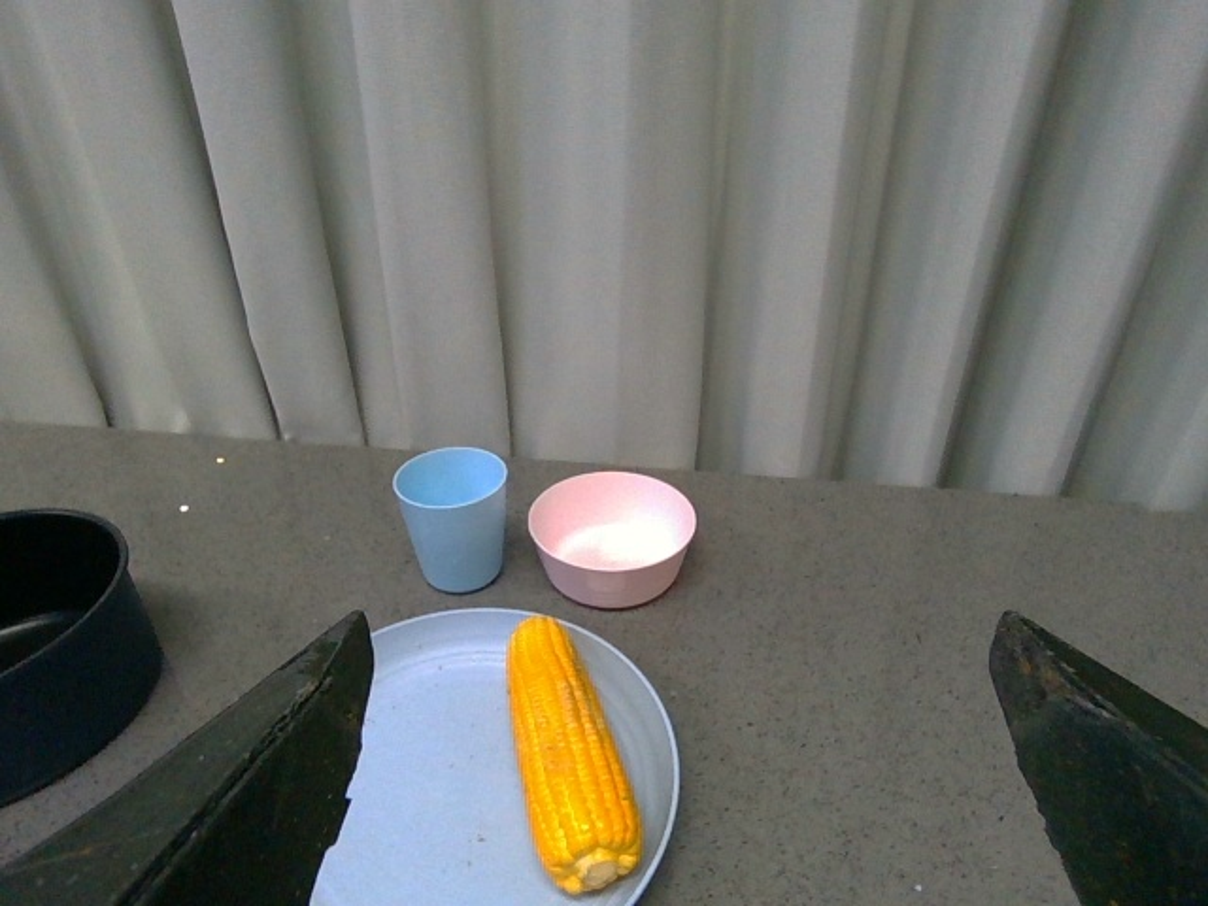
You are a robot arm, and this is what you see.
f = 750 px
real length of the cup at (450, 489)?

10.3 centimetres.

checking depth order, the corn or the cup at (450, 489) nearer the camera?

The corn.

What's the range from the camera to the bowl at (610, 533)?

58.7 centimetres.

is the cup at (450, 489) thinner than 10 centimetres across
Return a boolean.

True

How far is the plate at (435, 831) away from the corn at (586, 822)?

9.3 centimetres.

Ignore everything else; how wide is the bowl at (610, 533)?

11.2 centimetres.

